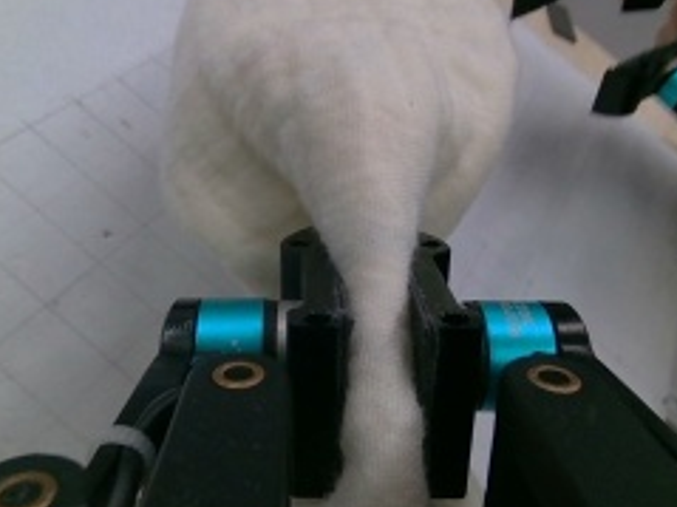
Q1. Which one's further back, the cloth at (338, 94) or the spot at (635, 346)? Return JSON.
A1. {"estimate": "spot at (635, 346)"}

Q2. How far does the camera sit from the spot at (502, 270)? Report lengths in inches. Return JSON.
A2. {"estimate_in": 10.1}

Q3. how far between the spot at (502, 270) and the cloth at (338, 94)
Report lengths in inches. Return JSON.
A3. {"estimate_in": 6.8}

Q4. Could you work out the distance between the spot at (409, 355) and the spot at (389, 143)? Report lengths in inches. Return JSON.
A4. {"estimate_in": 1.3}

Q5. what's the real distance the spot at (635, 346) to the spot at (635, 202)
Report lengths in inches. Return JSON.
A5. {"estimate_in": 3.9}

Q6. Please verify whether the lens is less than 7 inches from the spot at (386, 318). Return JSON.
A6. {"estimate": true}

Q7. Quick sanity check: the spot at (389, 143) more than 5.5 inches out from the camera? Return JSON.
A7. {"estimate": false}

